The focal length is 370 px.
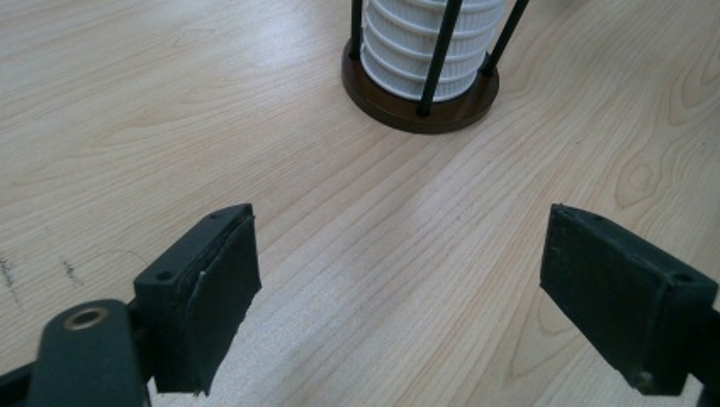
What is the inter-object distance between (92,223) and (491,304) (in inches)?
7.86

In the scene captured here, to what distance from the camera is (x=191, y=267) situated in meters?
0.067

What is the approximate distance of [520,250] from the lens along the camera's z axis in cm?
19.5

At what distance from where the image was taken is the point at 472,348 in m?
0.167

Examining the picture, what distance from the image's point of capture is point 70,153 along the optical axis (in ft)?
0.656

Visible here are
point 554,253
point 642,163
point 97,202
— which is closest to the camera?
point 554,253

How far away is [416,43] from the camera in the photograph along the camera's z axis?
19.8 centimetres

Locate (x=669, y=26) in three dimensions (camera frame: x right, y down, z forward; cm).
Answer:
(27.7, -15.9, 32.8)

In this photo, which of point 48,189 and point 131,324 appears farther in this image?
point 48,189

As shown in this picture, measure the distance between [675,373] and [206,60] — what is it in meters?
0.274

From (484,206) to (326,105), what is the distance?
11.5 cm

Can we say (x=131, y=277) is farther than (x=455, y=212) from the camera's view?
No

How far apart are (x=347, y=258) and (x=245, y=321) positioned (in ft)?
0.181

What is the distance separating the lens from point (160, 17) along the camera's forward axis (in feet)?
0.875

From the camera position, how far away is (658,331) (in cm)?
6.3

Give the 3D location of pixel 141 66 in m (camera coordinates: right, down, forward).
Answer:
(-0.143, -0.089, 0.239)

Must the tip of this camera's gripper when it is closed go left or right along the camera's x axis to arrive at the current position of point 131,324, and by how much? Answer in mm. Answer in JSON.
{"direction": "left", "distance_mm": 49}

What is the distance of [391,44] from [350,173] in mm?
75

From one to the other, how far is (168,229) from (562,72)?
11.42 inches

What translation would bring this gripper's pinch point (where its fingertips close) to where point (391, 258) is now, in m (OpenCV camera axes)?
(0.006, 0.020, 0.072)

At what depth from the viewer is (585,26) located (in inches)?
12.40

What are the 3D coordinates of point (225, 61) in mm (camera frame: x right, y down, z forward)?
(-92, -96, 249)

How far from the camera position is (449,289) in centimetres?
18.0

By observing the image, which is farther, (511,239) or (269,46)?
(269,46)

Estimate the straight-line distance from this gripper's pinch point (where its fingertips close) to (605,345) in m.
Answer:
0.060

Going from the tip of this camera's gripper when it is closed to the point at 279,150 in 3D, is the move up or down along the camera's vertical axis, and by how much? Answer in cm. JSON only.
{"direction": "up", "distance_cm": 3.9}

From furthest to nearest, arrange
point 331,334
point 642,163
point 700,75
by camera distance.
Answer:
1. point 700,75
2. point 642,163
3. point 331,334
